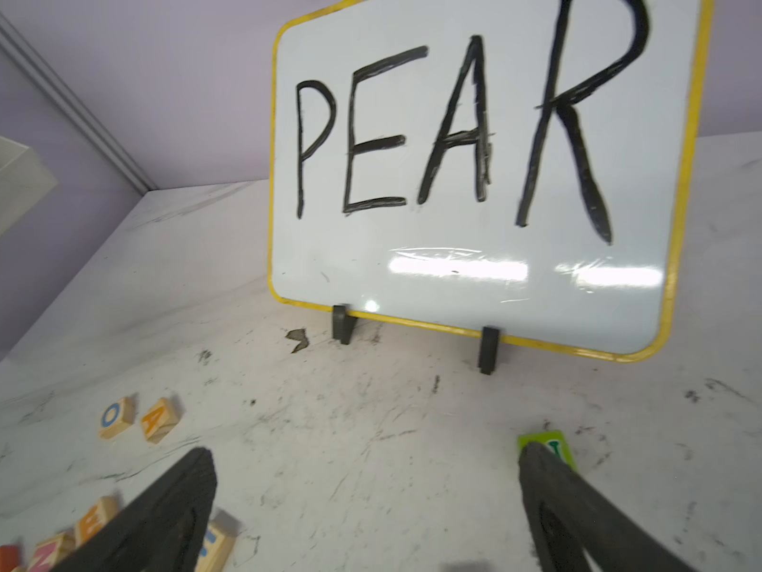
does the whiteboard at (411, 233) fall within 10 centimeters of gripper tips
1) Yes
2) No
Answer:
2)
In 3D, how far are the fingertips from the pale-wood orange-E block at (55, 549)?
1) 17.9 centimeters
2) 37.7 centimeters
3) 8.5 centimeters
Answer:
2)
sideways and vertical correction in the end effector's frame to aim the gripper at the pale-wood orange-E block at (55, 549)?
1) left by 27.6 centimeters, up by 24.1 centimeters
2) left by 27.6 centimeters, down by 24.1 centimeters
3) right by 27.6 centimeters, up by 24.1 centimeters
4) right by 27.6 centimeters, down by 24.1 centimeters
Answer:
2)
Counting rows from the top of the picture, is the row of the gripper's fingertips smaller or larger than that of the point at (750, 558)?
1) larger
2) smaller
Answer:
2)
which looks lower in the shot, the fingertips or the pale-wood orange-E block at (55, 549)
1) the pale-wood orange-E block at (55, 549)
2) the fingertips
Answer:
1)
